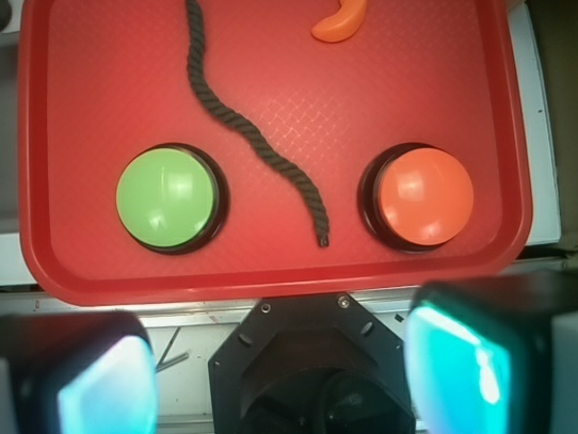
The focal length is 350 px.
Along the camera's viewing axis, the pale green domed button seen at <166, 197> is 24.8 cm out.
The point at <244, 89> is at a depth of 28.5 cm.
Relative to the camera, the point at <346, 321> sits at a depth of 27.6 cm.
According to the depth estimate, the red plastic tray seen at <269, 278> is 27.9 cm from the camera.
